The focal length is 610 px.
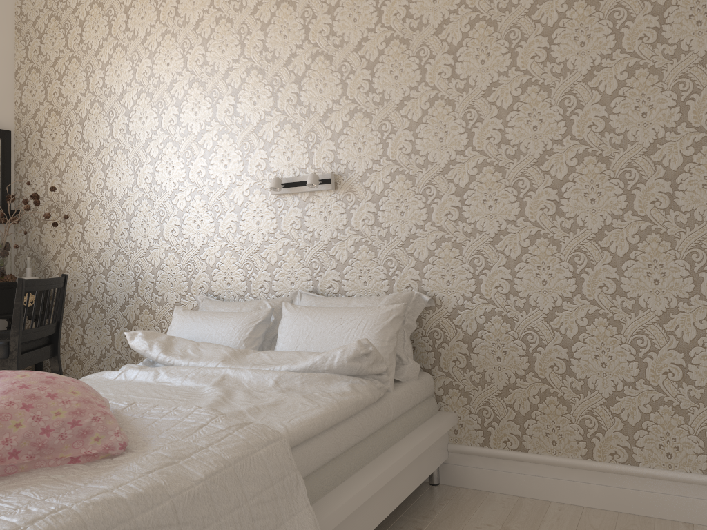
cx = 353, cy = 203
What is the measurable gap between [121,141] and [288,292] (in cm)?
135

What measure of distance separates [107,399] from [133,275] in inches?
68.5

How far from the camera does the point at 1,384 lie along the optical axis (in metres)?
1.37

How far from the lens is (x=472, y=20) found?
2.43m

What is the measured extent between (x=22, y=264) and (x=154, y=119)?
134 centimetres

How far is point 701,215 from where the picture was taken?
2.02m

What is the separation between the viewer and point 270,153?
2.86 m

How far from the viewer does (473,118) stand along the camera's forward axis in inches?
94.8

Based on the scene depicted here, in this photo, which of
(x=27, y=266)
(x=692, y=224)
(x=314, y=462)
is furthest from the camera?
(x=27, y=266)

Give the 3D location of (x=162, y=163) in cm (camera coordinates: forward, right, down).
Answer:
(319, -100, -21)

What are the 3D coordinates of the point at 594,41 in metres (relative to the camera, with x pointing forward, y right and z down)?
(2.21, 0.87, -0.59)

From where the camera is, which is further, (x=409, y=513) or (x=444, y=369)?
(x=444, y=369)

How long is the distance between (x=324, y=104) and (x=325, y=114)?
0.04 meters

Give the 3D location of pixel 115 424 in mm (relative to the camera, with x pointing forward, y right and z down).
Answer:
(1347, -526, 489)

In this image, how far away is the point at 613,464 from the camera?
2.10 m

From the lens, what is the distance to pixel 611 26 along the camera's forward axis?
7.16ft

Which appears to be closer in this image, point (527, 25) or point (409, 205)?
point (527, 25)

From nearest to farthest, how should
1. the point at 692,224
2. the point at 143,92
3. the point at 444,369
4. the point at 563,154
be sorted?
the point at 692,224 → the point at 563,154 → the point at 444,369 → the point at 143,92

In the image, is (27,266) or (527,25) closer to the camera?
(527,25)

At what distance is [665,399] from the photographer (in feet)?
6.72

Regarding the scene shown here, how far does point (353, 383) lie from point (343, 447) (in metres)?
0.23

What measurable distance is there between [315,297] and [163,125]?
131 centimetres

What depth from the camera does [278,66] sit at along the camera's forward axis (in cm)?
286
